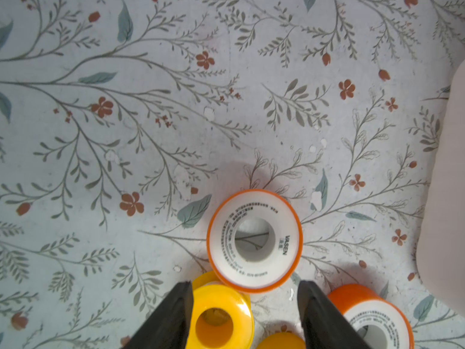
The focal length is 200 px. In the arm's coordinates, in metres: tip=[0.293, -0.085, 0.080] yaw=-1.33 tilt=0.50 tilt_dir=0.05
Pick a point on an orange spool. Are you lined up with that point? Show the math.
Orange spool: at (255, 240)
Spot straight below the gripper: (244, 253)
Gap right in the image ≈ 0.011 m
Gap up in the image ≈ 0.003 m
Image right, in the arm's axes = (cos(yaw), sin(yaw)) = (cos(-1.33), sin(-1.33)) = (0.238, -0.971)
Image up, in the arm's axes = (-sin(yaw), cos(yaw)) = (0.971, 0.238)
Move = gap right × image right + gap up × image up = 0.011 × (0.238, -0.971) + 0.003 × (0.971, 0.238) = (0.006, -0.010) m
Goal = tip + move = (0.293, -0.085) + (0.006, -0.010) = (0.299, -0.095) m
Length of the move = √(0.006² + (-0.010)²) = 0.012 m
Lined up (within 0.02 m)? 0.012 < 0.02, so yes
